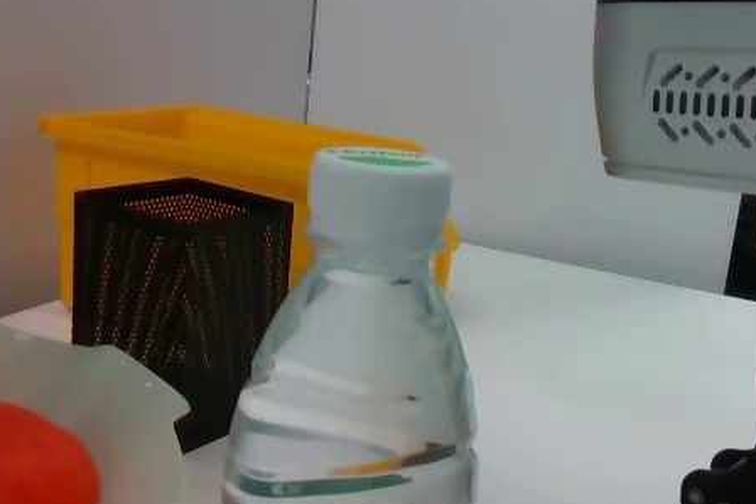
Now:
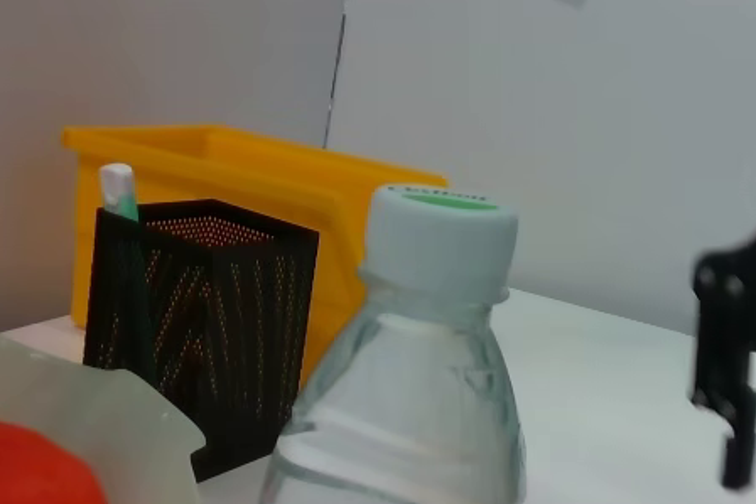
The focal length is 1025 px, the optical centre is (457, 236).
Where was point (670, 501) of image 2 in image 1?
[649, 445]
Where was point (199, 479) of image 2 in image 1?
[191, 447]
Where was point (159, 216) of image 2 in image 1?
[137, 197]
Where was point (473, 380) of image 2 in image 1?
[417, 325]
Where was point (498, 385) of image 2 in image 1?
[441, 329]
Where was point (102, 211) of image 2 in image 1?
[79, 195]
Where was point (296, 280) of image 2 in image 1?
[273, 251]
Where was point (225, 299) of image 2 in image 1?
[203, 272]
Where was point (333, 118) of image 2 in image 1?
[311, 93]
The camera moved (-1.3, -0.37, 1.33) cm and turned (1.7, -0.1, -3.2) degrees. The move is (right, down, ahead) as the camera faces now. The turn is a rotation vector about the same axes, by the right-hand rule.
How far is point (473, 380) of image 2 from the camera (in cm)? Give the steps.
Same point in image 1: (417, 325)
Lens distortion: small
Corrected for the turn = (417, 325) rotated by (-1.7, 0.1, 3.2) degrees = (413, 353)
Shift in x = 413 − 473 = -60 px
Pixels from centre = 413 − 457 = -44 px
Depth = (focal length × move right − pixels from centre × move ahead) / shift = (1025 × (-1.3) − (-44) × 1.33) / (-60) = (-1332.5 − (-58.52)) / (-60) = -1273.98 / (-60) = 21.2 cm
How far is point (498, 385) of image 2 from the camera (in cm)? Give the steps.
Same point in image 1: (441, 329)
Lens distortion: small
Corrected for the turn = (441, 329) rotated by (-1.7, 0.1, 3.2) degrees = (437, 359)
Shift in x = 437 − 498 = -61 px
Pixels from centre = 437 − 457 = -20 px
Depth = (focal length × move right − pixels from centre × move ahead) / shift = (1025 × (-1.3) − (-20) × 1.33) / (-61) = (-1332.5 − (-26.6)) / (-61) = -1305.9 / (-61) = 21.4 cm
